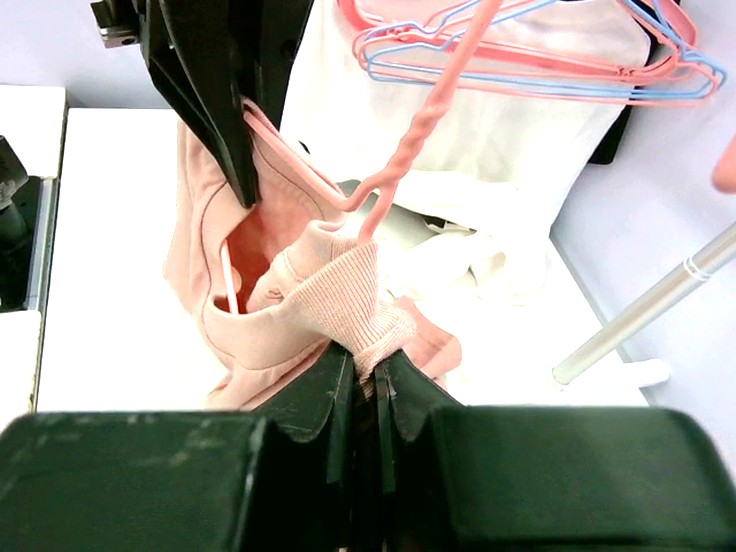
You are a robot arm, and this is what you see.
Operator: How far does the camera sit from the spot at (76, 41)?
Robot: 62.3 cm
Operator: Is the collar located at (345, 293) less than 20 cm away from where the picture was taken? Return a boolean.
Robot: True
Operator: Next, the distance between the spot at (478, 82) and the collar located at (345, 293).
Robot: 45.7 cm
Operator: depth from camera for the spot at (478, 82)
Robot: 49.9 cm
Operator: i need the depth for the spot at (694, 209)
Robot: 54.8 cm
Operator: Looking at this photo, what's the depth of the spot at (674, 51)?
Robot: 50.0 cm
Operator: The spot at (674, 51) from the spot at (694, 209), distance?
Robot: 18.6 cm
